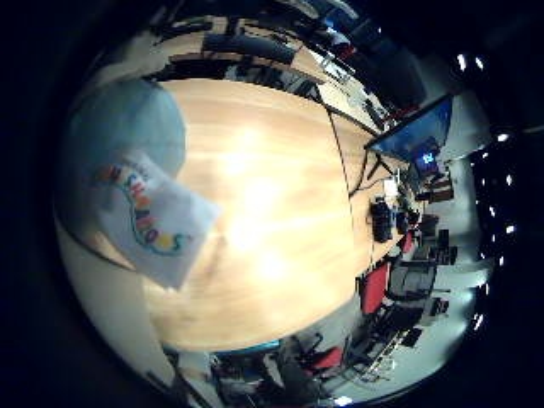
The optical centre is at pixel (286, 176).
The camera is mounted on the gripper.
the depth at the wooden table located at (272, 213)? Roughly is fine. Somewhere near 28 centimetres.
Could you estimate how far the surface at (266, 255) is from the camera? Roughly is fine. It's roughly 25 centimetres from the lens.
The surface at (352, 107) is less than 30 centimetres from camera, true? No
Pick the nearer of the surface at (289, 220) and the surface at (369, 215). It's the surface at (289, 220).
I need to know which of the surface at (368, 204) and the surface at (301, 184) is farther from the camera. That would be the surface at (368, 204).
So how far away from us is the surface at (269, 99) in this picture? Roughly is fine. It's 34 centimetres away.
